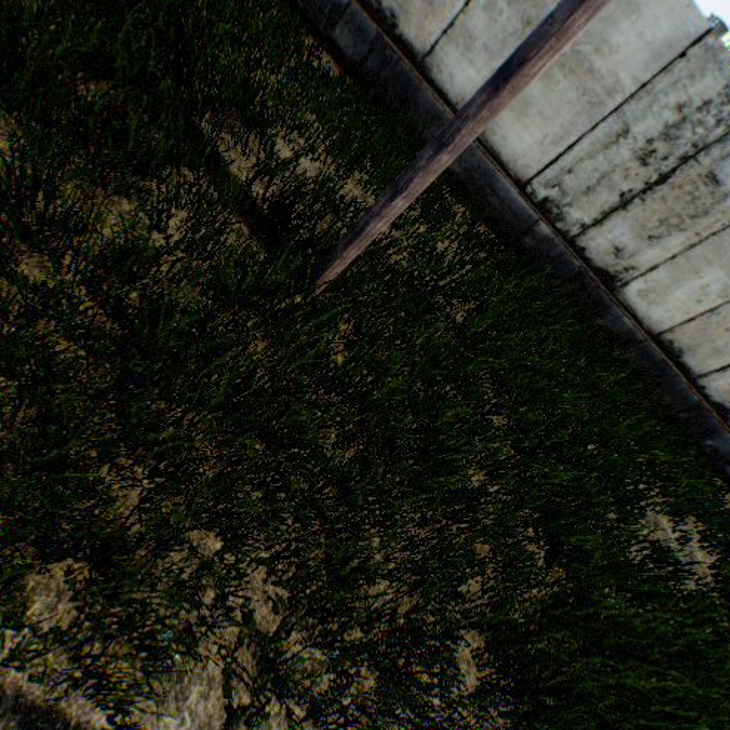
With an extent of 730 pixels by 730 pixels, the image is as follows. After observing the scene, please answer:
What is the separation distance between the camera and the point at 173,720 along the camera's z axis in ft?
9.13

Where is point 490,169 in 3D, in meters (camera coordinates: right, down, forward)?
(2.04, -3.15, 7.45)

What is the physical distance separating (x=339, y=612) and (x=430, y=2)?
24.4 ft

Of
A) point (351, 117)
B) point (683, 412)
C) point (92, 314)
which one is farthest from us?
point (683, 412)

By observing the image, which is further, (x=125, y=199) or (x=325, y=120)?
(x=325, y=120)

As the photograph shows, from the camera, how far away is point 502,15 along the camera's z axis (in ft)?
20.2

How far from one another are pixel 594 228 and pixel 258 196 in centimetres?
553

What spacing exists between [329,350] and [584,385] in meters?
4.92

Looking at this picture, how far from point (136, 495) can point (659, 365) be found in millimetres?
8875

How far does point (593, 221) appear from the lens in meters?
7.40

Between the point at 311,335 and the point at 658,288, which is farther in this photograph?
the point at 658,288

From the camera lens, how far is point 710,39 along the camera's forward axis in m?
5.51

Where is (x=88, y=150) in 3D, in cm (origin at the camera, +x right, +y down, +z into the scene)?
(-223, -174, 397)

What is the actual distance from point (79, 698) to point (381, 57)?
7.92 m

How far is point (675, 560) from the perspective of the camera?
21.0 feet

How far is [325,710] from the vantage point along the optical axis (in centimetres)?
296

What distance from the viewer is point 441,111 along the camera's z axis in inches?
283

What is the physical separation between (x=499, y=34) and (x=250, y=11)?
10.9 ft

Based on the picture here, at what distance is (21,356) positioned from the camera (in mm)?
2929

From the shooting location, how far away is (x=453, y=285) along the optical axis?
6613mm

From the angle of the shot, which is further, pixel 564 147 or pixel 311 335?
pixel 564 147

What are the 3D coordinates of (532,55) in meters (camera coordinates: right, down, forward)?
(1.03, -1.89, 2.80)

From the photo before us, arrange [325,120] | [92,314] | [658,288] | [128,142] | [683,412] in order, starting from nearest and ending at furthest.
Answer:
[92,314]
[128,142]
[325,120]
[658,288]
[683,412]
